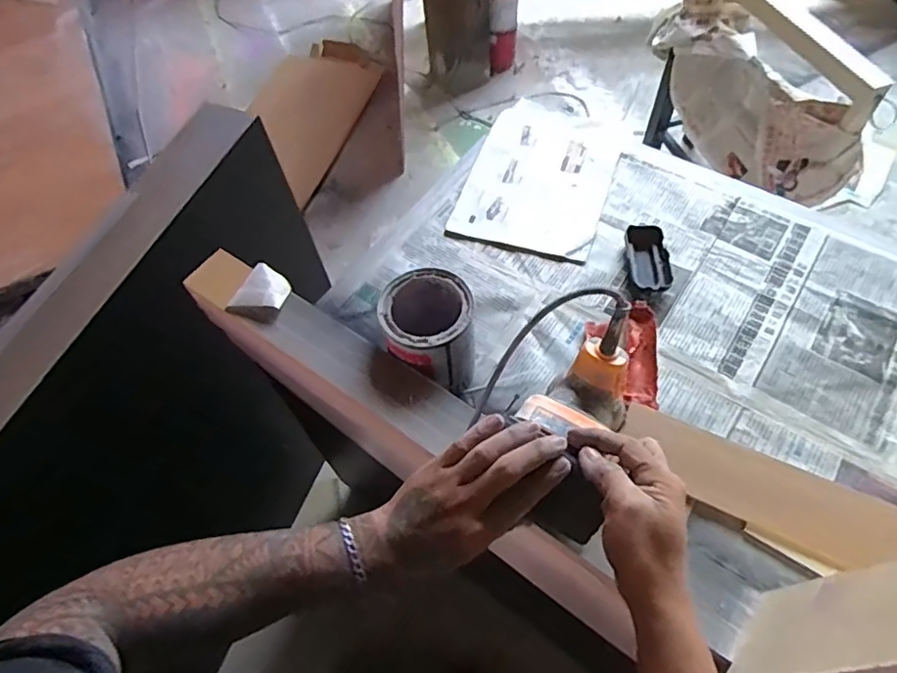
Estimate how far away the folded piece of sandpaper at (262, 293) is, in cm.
68.3
